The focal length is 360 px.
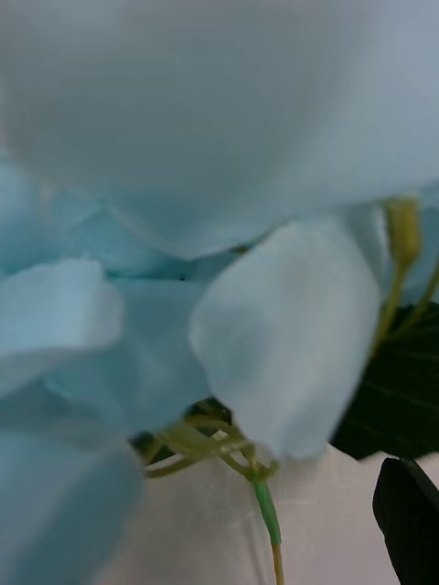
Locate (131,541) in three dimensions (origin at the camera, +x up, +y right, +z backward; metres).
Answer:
(-0.090, -0.031, -0.128)

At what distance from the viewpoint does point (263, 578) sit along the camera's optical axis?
14.1 centimetres

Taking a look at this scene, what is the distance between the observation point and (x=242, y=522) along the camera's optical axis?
0.444 feet

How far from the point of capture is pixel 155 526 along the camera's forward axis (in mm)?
129

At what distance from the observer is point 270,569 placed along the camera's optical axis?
0.14 m

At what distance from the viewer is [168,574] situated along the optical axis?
133 mm

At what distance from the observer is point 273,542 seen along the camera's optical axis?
0.455ft

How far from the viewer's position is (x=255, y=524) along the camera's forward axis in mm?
137

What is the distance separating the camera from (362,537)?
0.477ft

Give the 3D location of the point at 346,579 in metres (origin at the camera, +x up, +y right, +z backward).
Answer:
(-0.119, 0.053, -0.147)

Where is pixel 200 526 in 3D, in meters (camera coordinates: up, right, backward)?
(-0.088, -0.006, -0.133)

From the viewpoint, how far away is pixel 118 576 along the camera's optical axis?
5.11 inches
